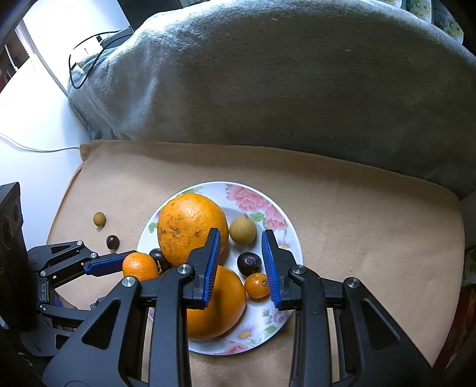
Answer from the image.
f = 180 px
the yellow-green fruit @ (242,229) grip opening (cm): 2.6
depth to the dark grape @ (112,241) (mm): 222
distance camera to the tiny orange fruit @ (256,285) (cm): 13.8
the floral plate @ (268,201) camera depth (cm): 17.4
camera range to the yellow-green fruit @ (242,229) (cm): 16.4
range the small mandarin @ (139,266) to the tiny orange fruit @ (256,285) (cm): 9.8
